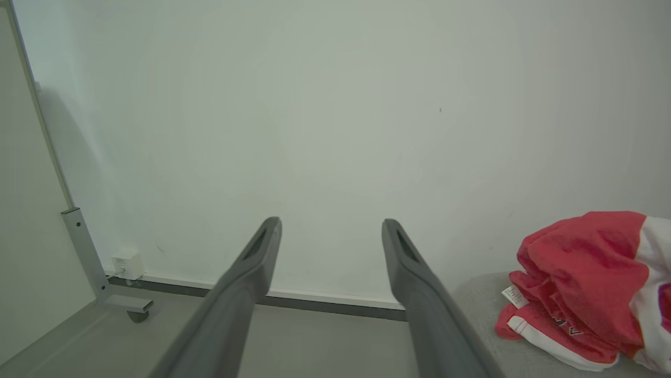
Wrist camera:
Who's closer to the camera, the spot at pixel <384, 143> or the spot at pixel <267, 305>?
The spot at pixel <384, 143>.
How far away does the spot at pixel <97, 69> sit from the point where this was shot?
26.9 in.
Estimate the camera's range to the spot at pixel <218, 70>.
24.4 in.
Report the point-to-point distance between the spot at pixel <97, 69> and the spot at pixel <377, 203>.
33.8 in.
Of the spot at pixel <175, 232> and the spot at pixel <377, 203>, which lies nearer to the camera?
The spot at pixel <377, 203>.
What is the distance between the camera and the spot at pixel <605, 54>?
17.9 in.
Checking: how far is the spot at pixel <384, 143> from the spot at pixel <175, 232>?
28.1 in.
